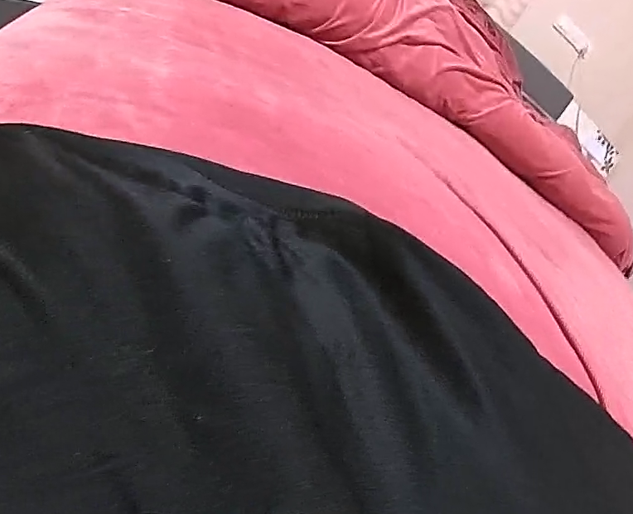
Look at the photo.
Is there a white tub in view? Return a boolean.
false
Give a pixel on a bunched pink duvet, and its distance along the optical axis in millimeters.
(405, 27), 1123 mm
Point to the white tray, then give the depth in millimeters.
I can't find the white tray in this picture.
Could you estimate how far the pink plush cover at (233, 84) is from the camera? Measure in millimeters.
460 mm
